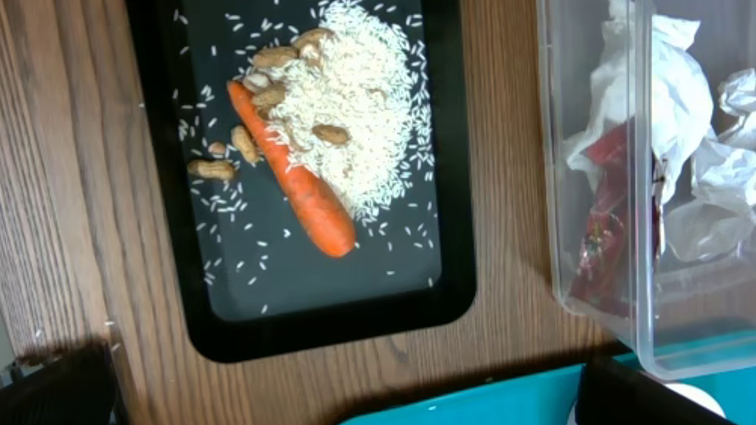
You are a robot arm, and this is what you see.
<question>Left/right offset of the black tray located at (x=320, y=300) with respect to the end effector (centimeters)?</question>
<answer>left by 1.9</answer>
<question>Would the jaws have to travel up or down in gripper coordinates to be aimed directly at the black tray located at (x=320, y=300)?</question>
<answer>down</answer>
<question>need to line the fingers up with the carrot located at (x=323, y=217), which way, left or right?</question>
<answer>left</answer>
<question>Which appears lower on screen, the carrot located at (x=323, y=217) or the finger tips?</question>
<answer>the finger tips</answer>
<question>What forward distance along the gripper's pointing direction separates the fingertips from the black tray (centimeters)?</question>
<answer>20.8</answer>
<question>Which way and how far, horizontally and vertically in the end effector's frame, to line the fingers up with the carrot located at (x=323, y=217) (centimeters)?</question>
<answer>left by 1.5; down by 7.4</answer>
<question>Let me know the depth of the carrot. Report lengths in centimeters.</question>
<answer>31.1</answer>
